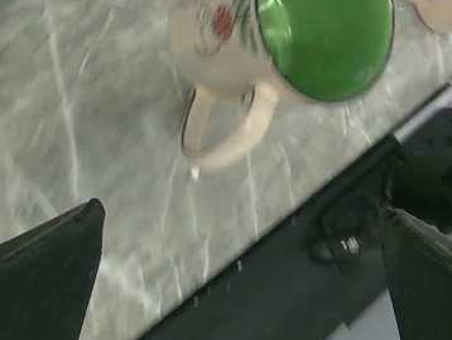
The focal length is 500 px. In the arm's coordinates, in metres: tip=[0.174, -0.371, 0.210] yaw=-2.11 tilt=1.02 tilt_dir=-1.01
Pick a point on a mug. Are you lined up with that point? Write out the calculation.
Mug: at (285, 23)
Where the gripper would land if lowered straight down: (69, 179)
Error right in the image ~ 0.149 m
Error up in the image ~ 0.114 m
Image right, in the arm's axes = (cos(yaw), sin(yaw)) = (cos(-2.11), sin(-2.11)) = (-0.513, -0.858)
Image up, in the arm's axes = (-sin(yaw), cos(yaw)) = (0.858, -0.513)
Move = error right * image right + error up * image up = 0.149 * (-0.513, -0.858) + 0.114 * (0.858, -0.513) = (0.021, -0.186) m
Target = tip + move = (0.174, -0.371) + (0.021, -0.186) = (0.195, -0.557) m
Length of the move = sqrt(0.021**2 + (-0.186)**2) = 0.187 m
Lined up (within 0.02 m)? 0.187 >= 0.02, so no
